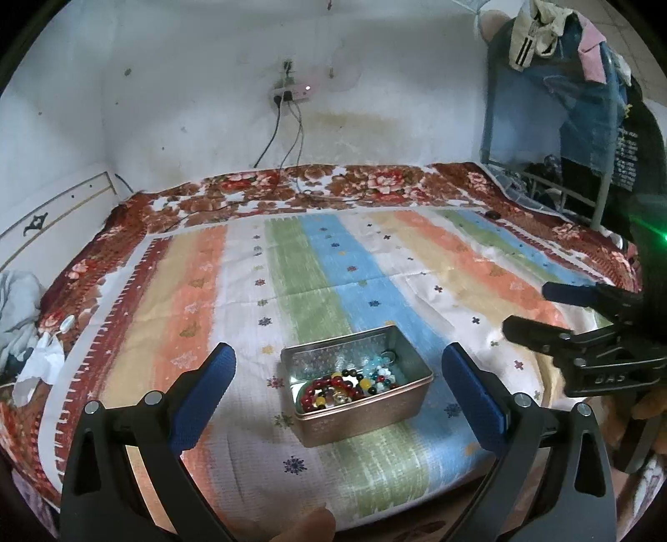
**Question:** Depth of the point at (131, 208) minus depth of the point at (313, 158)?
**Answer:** -34.0cm

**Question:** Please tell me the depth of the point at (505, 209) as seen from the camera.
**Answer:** 100.0cm

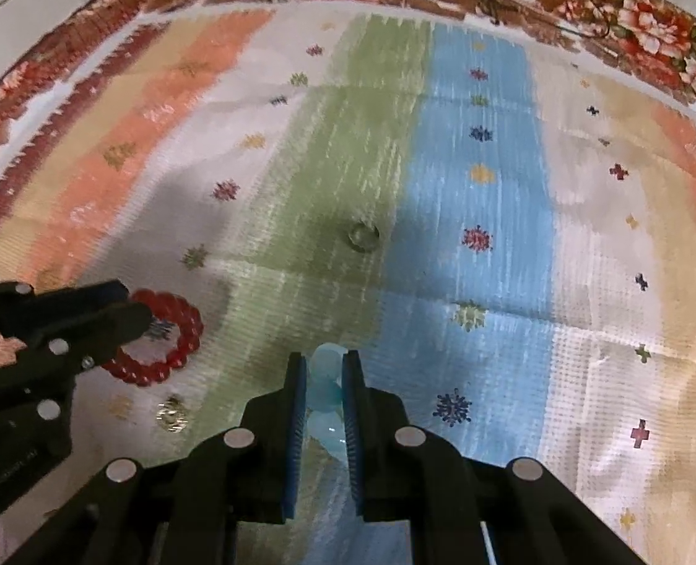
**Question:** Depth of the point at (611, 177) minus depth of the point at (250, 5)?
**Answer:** -17.7cm

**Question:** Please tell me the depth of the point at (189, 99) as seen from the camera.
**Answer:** 34.1cm

